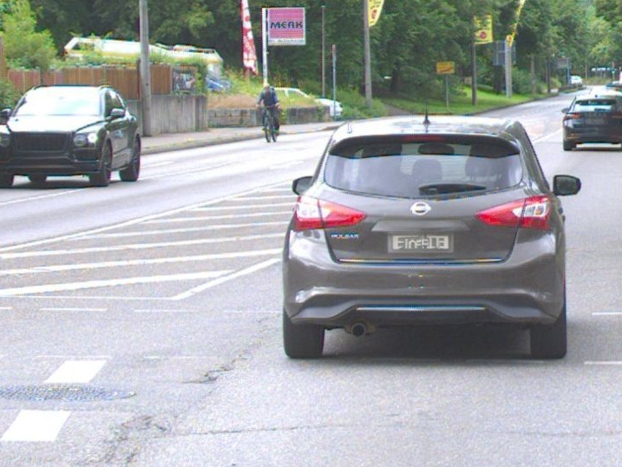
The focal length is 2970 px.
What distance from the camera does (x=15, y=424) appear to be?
1518cm

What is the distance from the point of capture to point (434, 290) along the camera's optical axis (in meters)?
17.3

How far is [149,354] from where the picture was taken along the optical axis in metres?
19.5

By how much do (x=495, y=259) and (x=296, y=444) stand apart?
349 centimetres

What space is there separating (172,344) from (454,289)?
345 cm

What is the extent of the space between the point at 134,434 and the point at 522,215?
368cm

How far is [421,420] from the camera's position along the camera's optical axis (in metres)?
15.2

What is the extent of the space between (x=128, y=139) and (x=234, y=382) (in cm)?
3434

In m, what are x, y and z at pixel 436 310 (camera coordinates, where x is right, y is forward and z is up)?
(0.73, 17.29, -0.44)

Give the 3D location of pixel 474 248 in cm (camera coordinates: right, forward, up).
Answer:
(95, 1734, -9)

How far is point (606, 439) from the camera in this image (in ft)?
47.6

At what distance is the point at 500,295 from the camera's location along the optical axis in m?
17.3

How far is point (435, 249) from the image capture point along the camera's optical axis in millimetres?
17397

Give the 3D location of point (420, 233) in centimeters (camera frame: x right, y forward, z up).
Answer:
(64, 1740, 0)

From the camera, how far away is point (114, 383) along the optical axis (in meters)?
17.3

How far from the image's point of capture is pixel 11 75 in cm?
6996
